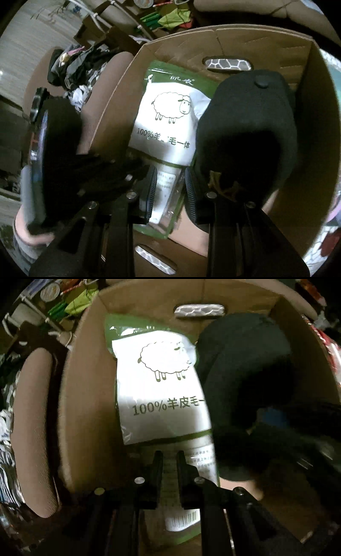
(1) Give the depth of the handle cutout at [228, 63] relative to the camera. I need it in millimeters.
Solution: 163 mm.
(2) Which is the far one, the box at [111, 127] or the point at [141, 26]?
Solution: The point at [141, 26].
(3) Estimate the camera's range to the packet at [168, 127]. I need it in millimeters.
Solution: 182 mm.
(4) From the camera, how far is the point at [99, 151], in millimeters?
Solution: 175 mm.
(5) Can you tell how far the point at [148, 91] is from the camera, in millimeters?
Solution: 202 mm.
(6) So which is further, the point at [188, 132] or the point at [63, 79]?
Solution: The point at [63, 79].
